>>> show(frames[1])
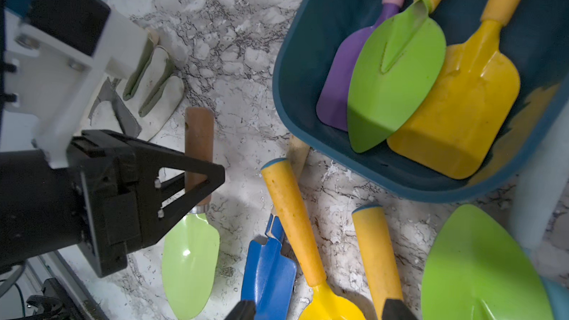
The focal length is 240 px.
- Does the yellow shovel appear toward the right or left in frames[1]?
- right
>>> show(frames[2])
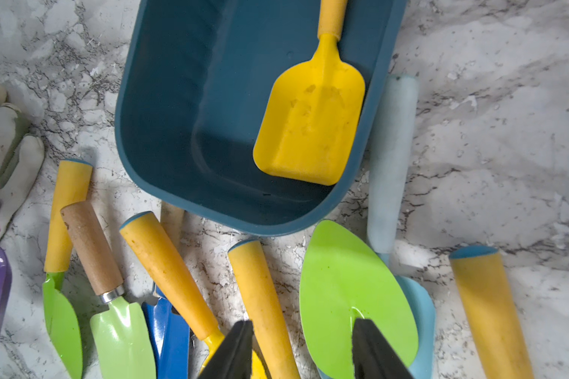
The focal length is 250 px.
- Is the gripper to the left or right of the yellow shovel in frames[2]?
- right
